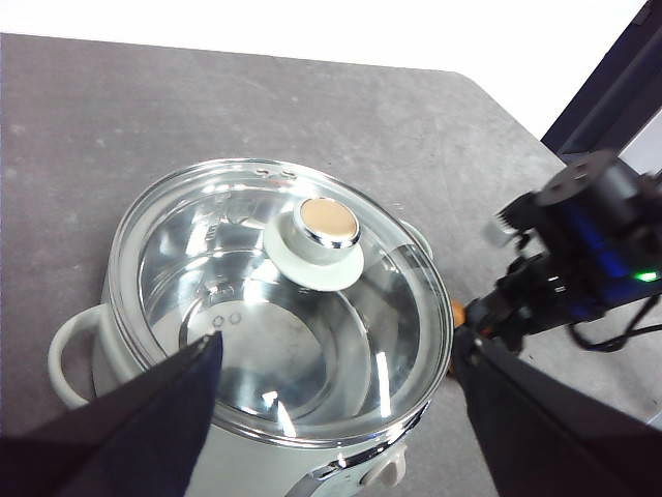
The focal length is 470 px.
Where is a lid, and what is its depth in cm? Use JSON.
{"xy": [332, 362], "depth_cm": 41.8}
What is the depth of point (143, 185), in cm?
51.8
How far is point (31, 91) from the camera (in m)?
0.552
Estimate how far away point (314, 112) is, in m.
0.767
